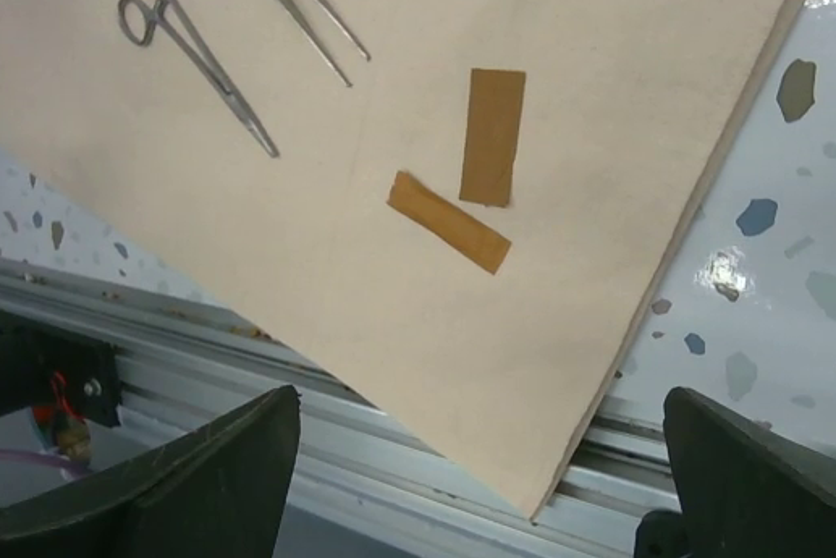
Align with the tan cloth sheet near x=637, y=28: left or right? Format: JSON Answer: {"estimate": "right"}
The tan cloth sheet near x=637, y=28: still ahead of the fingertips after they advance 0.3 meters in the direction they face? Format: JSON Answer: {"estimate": false}
